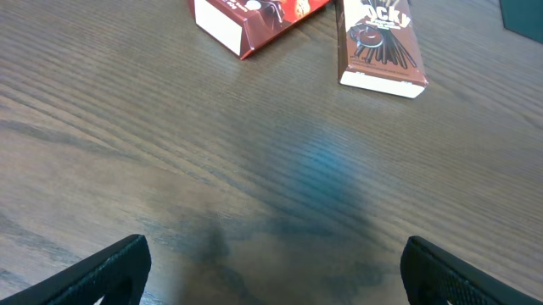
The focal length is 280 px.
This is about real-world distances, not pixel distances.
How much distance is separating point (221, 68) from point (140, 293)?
18.9 centimetres

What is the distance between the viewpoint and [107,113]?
19.8cm

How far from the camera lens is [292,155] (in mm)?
211

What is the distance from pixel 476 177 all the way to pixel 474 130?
0.053m

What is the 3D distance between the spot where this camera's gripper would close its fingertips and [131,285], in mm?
46

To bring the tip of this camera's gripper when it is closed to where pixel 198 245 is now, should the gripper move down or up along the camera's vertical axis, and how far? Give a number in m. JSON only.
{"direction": "down", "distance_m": 0.023}

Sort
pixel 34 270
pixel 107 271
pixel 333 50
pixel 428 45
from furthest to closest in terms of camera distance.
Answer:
pixel 428 45, pixel 333 50, pixel 34 270, pixel 107 271

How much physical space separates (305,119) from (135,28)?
0.555 feet

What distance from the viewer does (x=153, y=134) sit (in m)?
0.197

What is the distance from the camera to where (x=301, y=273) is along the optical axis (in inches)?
6.83

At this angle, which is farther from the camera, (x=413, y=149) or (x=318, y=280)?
(x=413, y=149)

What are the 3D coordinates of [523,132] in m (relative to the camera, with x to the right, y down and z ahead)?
(0.254, -0.021, 0.276)

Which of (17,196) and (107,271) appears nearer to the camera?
(107,271)

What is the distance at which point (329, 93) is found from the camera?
0.248 m

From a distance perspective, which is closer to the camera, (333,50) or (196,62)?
(196,62)

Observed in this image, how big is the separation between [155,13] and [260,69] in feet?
0.369

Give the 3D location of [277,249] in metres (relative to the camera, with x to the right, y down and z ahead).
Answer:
(0.003, 0.062, 0.177)

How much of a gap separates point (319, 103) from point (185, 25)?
14.3cm

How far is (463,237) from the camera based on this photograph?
20.7 cm

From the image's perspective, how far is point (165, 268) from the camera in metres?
0.160

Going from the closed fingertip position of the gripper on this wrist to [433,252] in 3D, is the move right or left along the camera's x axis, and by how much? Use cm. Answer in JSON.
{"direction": "right", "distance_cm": 4.7}

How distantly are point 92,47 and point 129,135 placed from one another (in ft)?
0.300

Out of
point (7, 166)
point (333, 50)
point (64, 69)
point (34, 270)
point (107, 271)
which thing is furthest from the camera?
point (333, 50)

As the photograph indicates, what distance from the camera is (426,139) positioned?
9.69 inches

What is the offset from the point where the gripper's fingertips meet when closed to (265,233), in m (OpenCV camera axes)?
(-0.005, 0.019, 0.085)

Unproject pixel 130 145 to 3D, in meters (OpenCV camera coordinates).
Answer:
(-0.099, -0.005, 0.190)

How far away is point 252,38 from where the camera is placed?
226 mm
